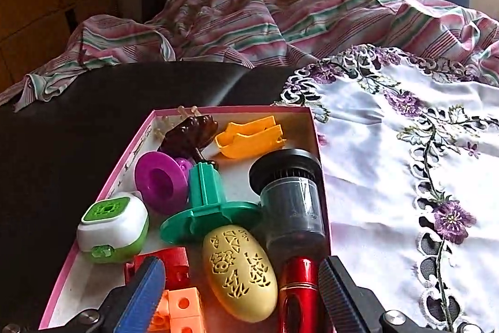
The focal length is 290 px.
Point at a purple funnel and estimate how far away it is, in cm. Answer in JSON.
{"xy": [160, 181], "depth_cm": 23.9}
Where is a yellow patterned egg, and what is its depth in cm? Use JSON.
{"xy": [240, 272], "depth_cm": 17.1}
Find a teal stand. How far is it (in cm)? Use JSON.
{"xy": [207, 211], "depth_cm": 19.9}
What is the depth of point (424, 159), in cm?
28.1
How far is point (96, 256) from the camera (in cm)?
17.7
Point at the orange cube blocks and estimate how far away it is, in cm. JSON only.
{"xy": [184, 319], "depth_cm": 15.9}
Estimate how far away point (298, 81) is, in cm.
41.4
